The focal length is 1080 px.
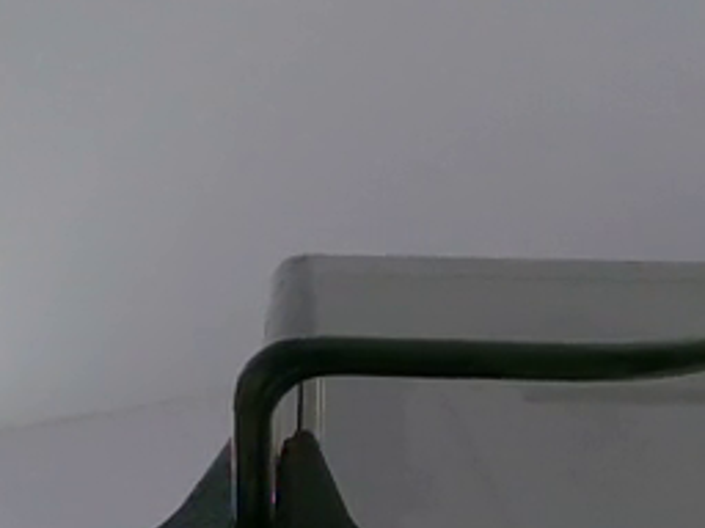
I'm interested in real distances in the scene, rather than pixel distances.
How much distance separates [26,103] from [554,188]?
332 mm

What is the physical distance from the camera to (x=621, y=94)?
0.634 meters

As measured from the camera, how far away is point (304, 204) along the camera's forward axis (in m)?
0.707

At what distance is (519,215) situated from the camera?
2.376 ft

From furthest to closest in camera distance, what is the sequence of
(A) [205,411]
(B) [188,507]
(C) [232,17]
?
(A) [205,411], (C) [232,17], (B) [188,507]

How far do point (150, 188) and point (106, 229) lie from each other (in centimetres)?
5.2

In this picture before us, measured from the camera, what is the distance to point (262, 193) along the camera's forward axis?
2.289 feet

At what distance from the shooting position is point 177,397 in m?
0.877

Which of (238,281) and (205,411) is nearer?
(238,281)

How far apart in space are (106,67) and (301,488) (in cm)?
53.0

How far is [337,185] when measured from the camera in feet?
2.275

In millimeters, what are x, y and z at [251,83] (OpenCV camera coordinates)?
(-58, -103, 621)

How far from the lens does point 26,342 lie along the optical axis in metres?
0.816

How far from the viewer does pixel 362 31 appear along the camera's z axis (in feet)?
1.952

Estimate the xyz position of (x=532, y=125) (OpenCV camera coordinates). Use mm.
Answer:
(108, -83, 655)

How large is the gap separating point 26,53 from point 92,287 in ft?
0.703

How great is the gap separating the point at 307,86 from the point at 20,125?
0.173m

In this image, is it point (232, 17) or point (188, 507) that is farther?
point (232, 17)

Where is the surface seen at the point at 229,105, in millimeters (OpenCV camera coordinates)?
(-72, -92, 635)

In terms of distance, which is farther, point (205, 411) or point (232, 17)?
point (205, 411)

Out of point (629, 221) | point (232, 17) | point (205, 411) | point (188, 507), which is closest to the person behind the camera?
point (188, 507)

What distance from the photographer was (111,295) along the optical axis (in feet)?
2.529

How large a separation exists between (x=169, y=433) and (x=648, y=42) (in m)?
0.469
